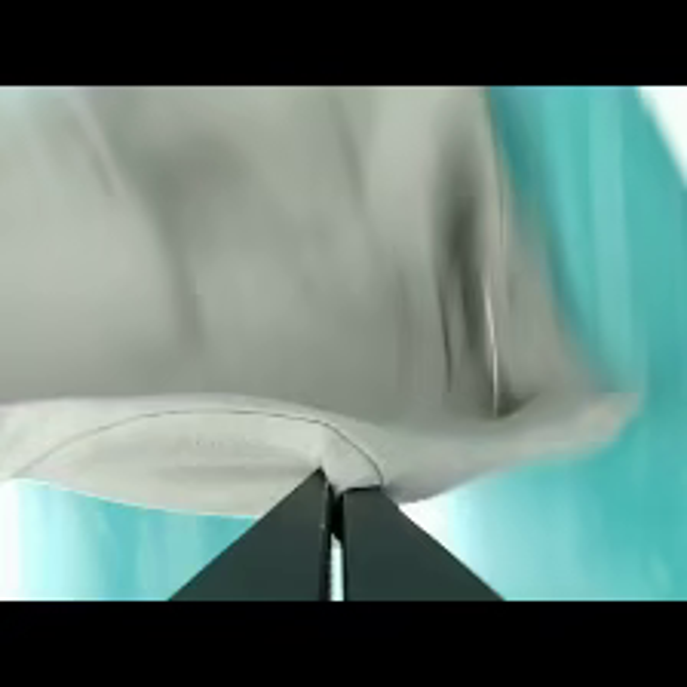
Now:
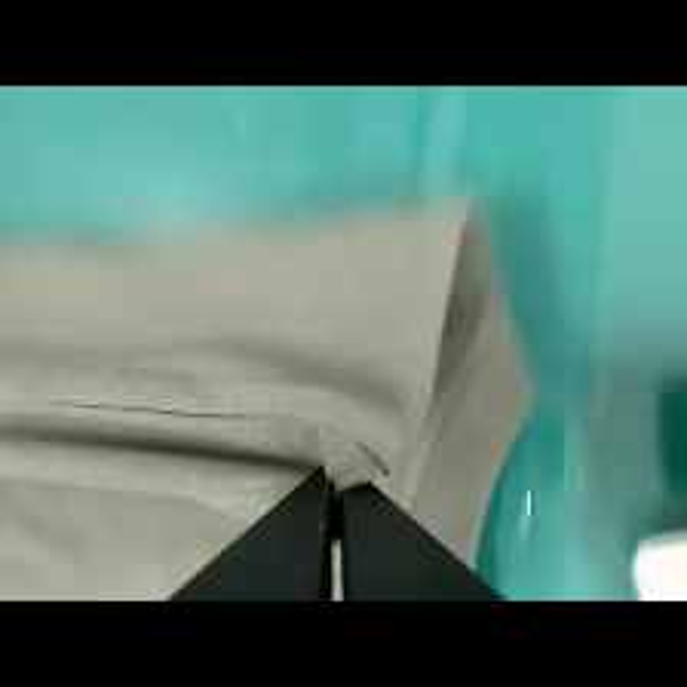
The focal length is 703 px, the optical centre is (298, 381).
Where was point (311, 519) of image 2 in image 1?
on the gripper
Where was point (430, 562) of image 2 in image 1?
on the gripper
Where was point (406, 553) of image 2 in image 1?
on the gripper
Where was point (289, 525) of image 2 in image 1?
on the gripper
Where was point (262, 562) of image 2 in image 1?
on the gripper
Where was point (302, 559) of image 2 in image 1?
on the gripper
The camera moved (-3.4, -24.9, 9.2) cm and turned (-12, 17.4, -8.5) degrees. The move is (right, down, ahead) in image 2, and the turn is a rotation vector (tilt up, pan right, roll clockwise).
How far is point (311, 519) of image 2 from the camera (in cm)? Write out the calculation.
Same point in image 1: it moves with the camera, so can't triangulate
Estimated depth ≈ 13.4 cm
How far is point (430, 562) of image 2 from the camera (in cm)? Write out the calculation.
Same point in image 1: it moves with the camera, so can't triangulate
Estimated depth ≈ 11.6 cm
